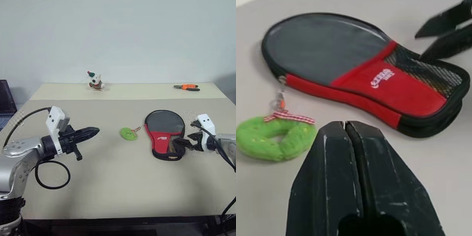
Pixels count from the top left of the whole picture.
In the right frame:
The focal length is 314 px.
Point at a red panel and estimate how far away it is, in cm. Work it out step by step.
Location: (382, 79)
Endpoints: (356, 73), (442, 106)
Size in the image = sqrt((442 - 356)^2 + (106 - 73)^2) = 92 px
True size: about 10.0 cm
Distance = focal length * true size / size in the image = 314 * 10.0 / 92 = 34.1 cm
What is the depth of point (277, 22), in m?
0.463
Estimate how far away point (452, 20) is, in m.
0.403
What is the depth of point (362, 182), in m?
0.066
